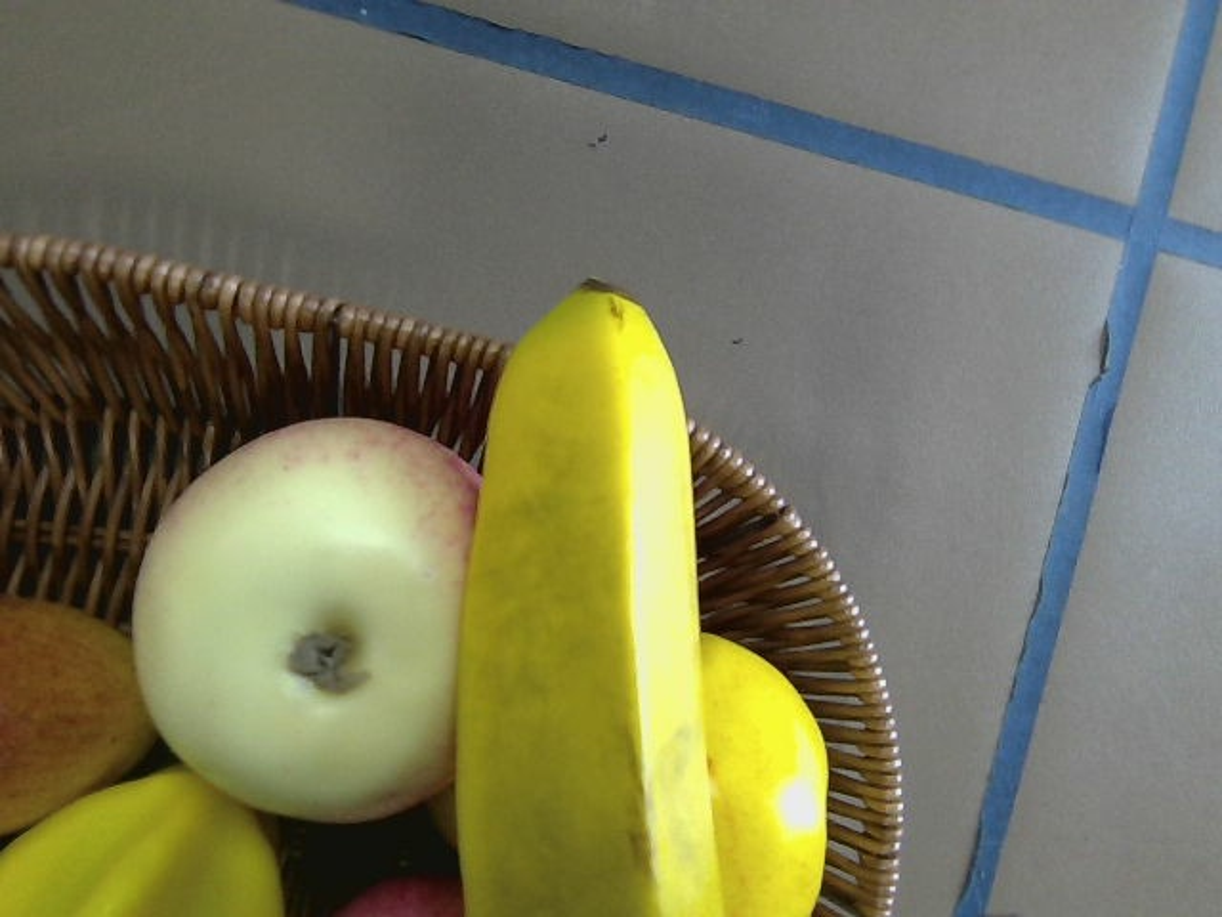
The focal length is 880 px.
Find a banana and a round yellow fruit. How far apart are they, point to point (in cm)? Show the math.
Banana: pixel (583, 768), depth ≈ 13.7 cm
Round yellow fruit: pixel (760, 730), depth ≈ 17.9 cm
Offset across the image ≈ 3.5 cm
Depth offset = 17.9 − 13.7 = 4.2 cm
Distance = √(offset across the image² + depth offset²) = √(3.5² + 4.2²) = 5.5 cm
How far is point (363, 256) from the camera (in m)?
0.229
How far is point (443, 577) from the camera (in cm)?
16.0
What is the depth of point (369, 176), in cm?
22.8
